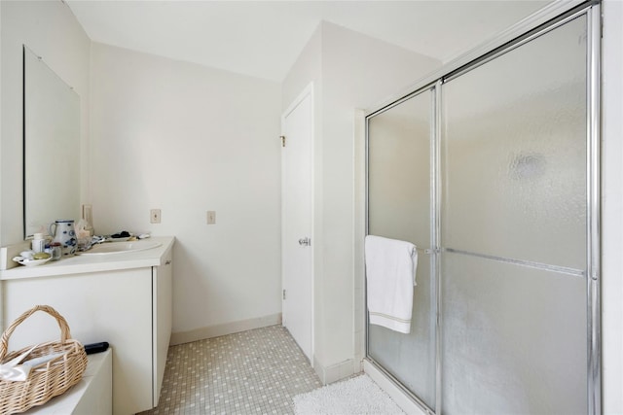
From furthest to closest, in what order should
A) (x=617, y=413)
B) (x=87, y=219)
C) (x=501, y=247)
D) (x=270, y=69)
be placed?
(x=270, y=69), (x=87, y=219), (x=501, y=247), (x=617, y=413)

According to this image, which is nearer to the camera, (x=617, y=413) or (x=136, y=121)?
(x=617, y=413)

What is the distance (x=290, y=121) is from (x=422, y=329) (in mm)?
1831

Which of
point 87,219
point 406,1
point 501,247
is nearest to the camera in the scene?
point 501,247

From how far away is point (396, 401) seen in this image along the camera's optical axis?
1453 mm

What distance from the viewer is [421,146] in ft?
4.48

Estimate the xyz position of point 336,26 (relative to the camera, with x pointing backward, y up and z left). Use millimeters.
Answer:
(-1650, 1225, -168)

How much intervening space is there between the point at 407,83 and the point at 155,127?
6.76ft

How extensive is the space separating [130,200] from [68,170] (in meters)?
0.43

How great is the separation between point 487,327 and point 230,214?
1.95 m

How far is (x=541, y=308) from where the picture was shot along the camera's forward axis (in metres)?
0.90

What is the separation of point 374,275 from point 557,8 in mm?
1378

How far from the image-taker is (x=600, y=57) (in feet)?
2.41

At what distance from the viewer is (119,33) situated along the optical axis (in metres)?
1.73

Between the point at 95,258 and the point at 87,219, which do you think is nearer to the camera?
the point at 95,258

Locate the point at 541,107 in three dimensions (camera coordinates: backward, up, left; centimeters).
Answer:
(-89, 36, -84)

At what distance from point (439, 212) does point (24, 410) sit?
180cm

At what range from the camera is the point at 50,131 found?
1.36m

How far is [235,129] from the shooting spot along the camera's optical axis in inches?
86.9

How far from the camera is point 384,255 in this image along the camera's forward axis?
147 cm

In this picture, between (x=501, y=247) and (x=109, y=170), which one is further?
(x=109, y=170)

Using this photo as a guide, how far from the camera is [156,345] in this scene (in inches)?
49.0

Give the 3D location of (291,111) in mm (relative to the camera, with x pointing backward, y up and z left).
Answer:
(-2113, 835, 173)
